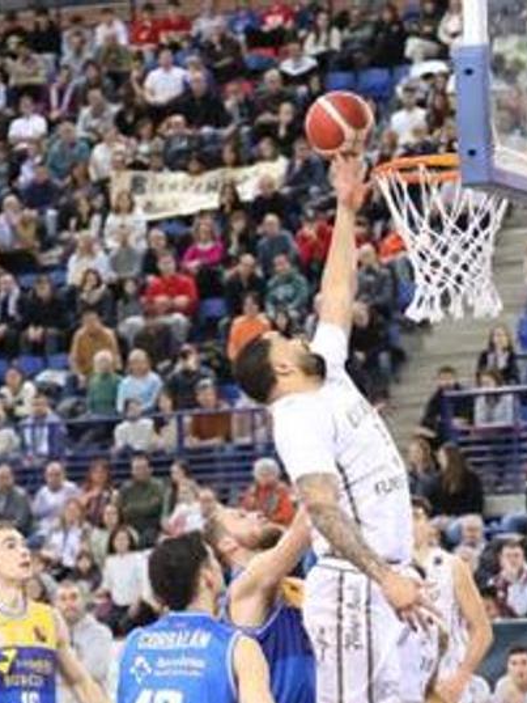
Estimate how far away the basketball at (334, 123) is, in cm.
1019.5
